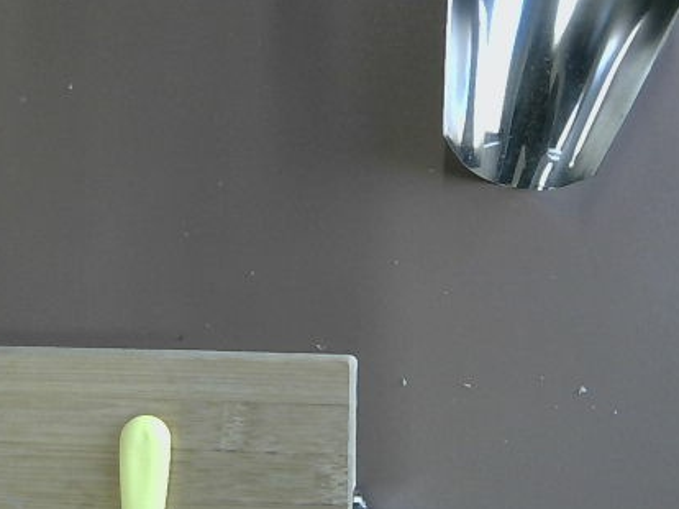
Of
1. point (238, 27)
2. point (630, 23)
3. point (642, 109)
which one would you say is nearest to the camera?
point (630, 23)

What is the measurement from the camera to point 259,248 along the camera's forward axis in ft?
1.166

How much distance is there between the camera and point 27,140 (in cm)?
37.2

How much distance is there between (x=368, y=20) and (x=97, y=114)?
13.4 centimetres

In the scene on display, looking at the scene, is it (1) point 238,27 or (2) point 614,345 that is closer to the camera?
(2) point 614,345

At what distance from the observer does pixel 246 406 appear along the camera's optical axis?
342 millimetres

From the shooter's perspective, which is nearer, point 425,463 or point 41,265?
point 425,463

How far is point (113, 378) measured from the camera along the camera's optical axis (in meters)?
0.351

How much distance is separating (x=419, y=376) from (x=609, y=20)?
17.4 cm

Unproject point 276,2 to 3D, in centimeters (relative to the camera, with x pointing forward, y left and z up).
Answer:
(35.3, 2.9, 11.6)

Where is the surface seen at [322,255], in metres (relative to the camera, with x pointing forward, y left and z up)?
(0.351, 0.008, 0.000)

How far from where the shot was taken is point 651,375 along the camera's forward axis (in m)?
0.329

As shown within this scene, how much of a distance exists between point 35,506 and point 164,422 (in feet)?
0.235

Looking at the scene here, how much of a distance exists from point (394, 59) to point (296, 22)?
0.160 feet

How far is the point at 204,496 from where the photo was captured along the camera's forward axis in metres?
0.345

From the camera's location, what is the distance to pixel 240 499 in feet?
1.124

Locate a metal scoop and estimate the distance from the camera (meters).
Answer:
(563, 18), 0.309 meters

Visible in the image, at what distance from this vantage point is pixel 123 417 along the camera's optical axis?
1.148 ft
